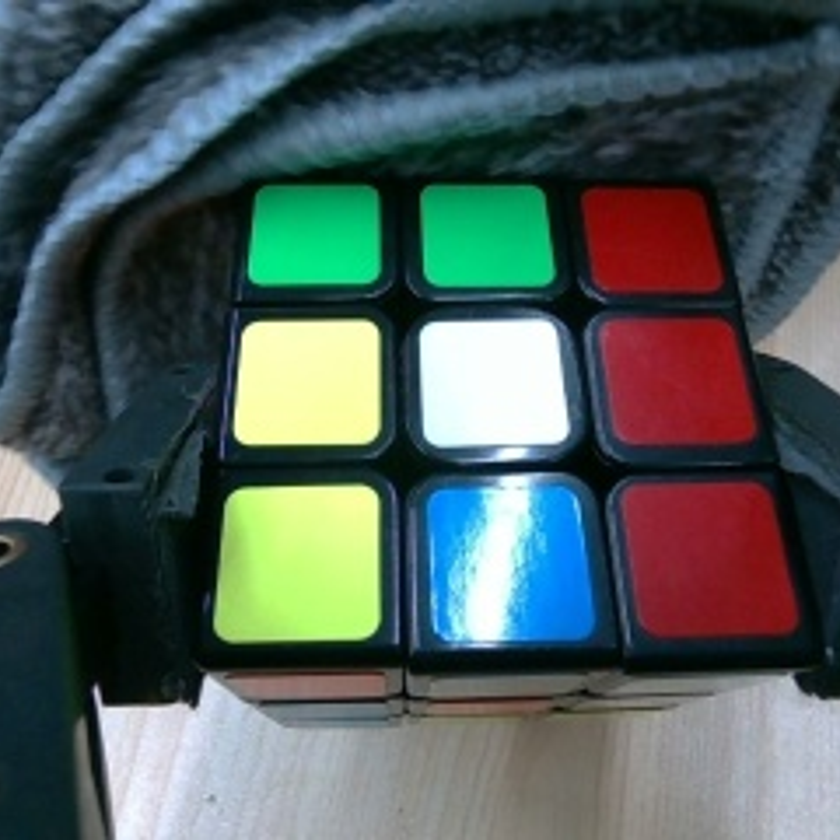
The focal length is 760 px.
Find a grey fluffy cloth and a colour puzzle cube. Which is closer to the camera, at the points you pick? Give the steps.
Grey fluffy cloth: pixel (138, 103), depth ≈ 9.8 cm
Colour puzzle cube: pixel (509, 547), depth ≈ 7.8 cm
Depths: 7.8 < 9.8
Closer: colour puzzle cube
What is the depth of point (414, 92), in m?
0.103
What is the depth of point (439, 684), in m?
0.078
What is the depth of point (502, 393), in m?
0.086
